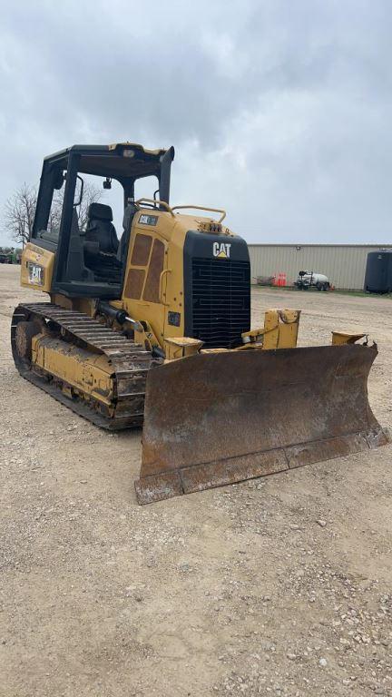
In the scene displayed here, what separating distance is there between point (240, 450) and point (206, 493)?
1.88ft

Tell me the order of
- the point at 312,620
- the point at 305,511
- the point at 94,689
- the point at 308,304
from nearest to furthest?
1. the point at 94,689
2. the point at 312,620
3. the point at 305,511
4. the point at 308,304

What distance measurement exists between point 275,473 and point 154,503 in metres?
1.18

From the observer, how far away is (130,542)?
11.6ft

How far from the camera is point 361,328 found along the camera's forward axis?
597 inches

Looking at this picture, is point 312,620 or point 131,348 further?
point 131,348

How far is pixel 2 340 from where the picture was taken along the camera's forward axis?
10.9 metres

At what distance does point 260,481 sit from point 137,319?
2567mm

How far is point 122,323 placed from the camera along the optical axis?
6.46 m

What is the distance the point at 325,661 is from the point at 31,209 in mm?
52872

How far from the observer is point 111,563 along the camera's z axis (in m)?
3.31

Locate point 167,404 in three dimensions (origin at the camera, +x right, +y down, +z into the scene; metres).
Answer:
(-0.24, 0.46, 4.47)

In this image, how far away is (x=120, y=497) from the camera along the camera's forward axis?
413 centimetres

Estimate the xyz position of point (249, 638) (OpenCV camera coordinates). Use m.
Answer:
(0.27, 1.46, 2.74)

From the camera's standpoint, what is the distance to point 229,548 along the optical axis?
3.53 m

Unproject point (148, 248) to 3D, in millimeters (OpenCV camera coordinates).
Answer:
(-532, -1119, 6059)

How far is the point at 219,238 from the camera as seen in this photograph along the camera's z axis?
19.3 ft

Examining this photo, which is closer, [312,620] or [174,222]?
[312,620]

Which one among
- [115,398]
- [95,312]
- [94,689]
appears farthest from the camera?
[95,312]

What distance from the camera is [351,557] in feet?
11.5

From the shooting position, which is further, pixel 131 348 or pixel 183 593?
pixel 131 348

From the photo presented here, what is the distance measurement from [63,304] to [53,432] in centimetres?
277

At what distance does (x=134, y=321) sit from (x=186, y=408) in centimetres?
184
